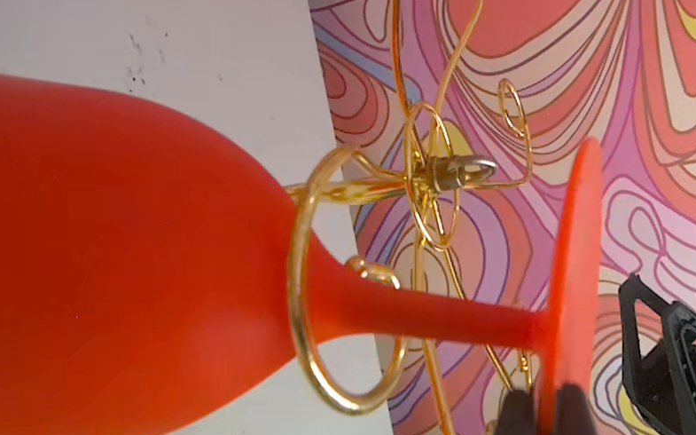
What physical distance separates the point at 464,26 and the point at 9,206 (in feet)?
2.412

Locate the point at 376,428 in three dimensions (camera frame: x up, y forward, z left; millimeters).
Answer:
(-244, 843, -48)

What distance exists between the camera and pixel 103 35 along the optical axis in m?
0.546

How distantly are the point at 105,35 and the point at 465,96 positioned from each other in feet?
1.445

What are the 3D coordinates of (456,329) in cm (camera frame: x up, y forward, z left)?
(-2.0, 12.1, -2.2)

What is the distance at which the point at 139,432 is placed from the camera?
0.478ft

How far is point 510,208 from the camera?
0.809 meters

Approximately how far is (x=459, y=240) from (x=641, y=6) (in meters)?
0.393

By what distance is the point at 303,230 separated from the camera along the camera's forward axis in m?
0.140

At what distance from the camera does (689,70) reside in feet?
2.184

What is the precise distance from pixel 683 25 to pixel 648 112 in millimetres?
116

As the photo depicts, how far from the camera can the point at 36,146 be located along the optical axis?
0.470ft

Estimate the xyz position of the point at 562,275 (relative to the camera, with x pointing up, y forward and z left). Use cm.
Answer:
(-1.0, 10.3, -3.8)

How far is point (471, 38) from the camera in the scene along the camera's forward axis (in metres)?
0.794

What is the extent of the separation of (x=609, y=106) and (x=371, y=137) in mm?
349

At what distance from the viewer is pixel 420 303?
0.420 ft

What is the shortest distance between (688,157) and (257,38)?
21.62 inches

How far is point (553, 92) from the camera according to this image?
753mm
